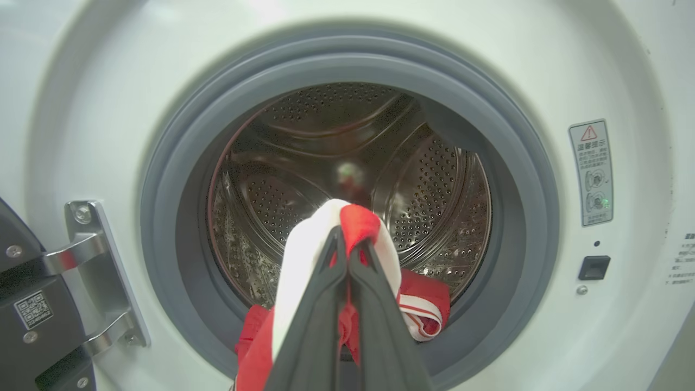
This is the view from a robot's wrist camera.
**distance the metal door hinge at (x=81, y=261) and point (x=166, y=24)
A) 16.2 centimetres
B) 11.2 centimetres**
A) 16.2 centimetres

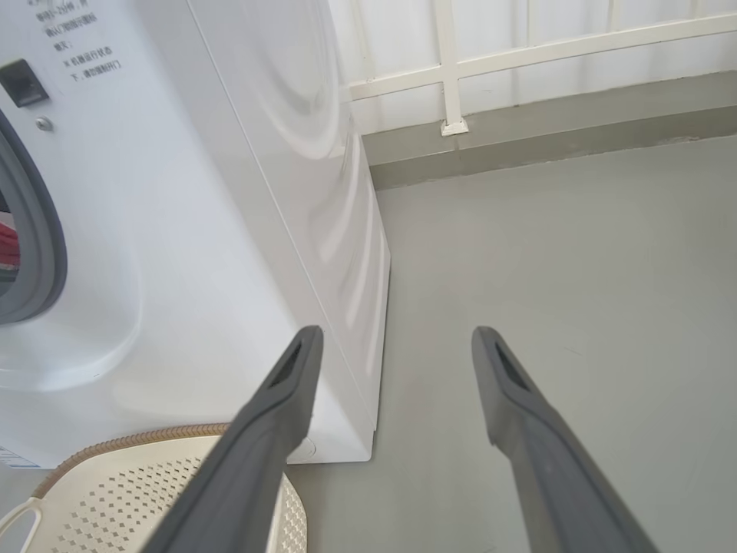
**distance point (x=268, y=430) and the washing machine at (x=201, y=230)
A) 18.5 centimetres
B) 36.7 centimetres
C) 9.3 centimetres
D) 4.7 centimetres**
A) 18.5 centimetres

